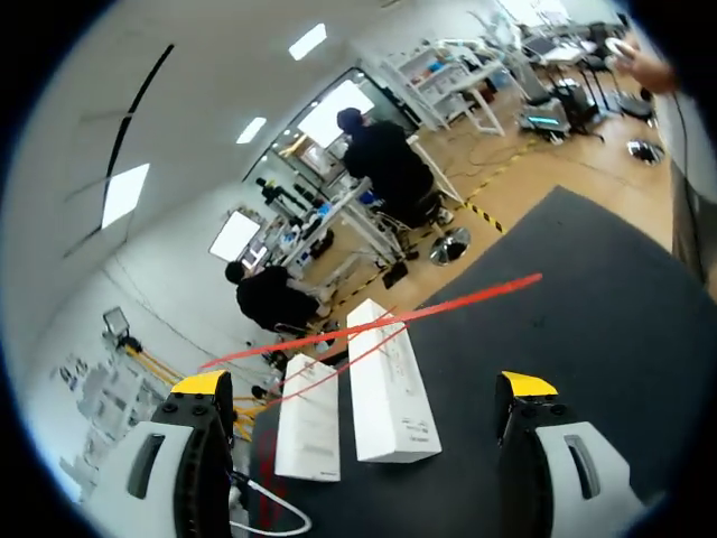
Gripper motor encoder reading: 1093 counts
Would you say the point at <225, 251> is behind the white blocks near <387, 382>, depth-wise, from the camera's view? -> Yes
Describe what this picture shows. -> A wide-angle view from a gripper shows two white boxes and a red strip on a dark tabletop, with two people in black sitting at workstations in a bright room behind.
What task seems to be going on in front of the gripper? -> Handling a red strip around boxes
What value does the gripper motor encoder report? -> 1093 counts
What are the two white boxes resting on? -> The white boxes are resting on a dark grey surface.
